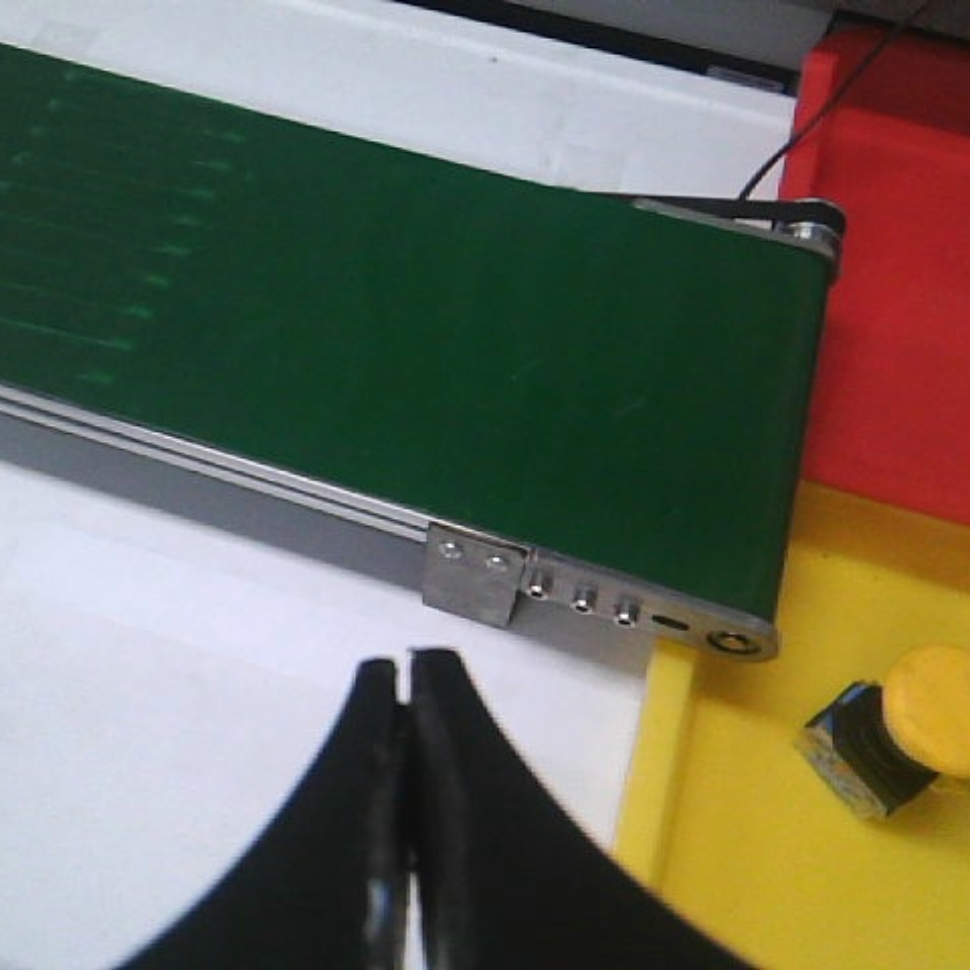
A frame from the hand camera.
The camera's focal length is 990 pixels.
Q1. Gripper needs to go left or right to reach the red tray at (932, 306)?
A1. My answer: right.

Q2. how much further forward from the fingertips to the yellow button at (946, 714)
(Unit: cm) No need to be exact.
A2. 15 cm forward.

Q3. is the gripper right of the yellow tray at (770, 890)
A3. nope

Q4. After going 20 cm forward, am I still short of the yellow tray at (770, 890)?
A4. nope

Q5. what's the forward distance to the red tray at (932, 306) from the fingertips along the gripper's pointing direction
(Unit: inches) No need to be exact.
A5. Looks like 14 in.

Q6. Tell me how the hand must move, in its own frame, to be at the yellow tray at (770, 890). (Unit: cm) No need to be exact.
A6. The gripper should go 12 cm right, 18 cm down and 17 cm forward.

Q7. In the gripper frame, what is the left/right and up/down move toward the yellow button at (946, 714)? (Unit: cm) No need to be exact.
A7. Move 15 cm right and 10 cm down.

